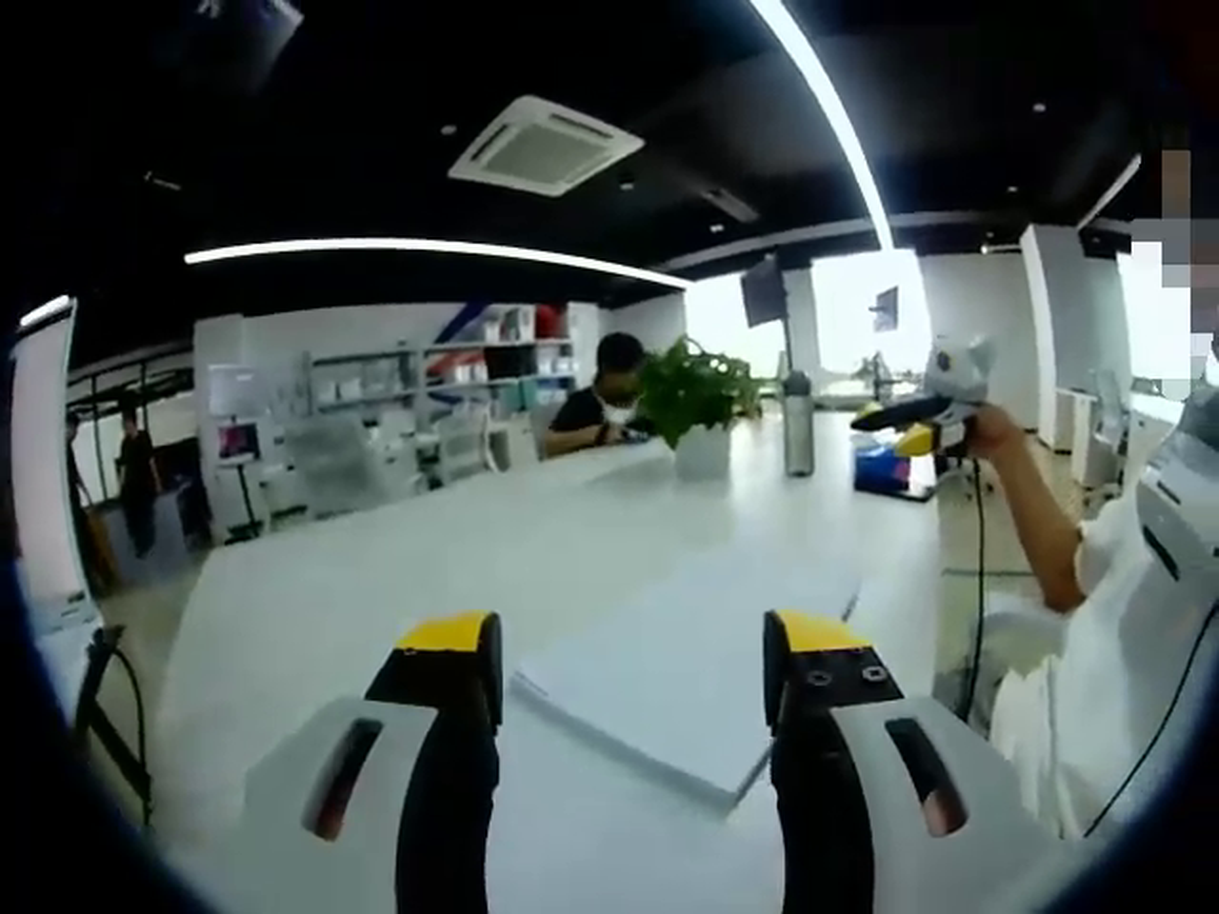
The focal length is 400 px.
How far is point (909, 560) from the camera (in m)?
0.411
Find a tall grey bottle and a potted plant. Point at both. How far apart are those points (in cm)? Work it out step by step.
Tall grey bottle: pixel (797, 389), depth ≈ 83.8 cm
Potted plant: pixel (696, 389), depth ≈ 89.8 cm
Gap in the image plane ≈ 22.2 cm
Depth gap = 89.8 - 83.8 = 6.0 cm
Straight-line distance = sqrt(gap in the image plane^2 + depth gap^2) = sqrt(22.2^2 + 6.0^2) = 23.0 cm
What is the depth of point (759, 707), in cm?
24.4
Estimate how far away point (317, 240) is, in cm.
229.7
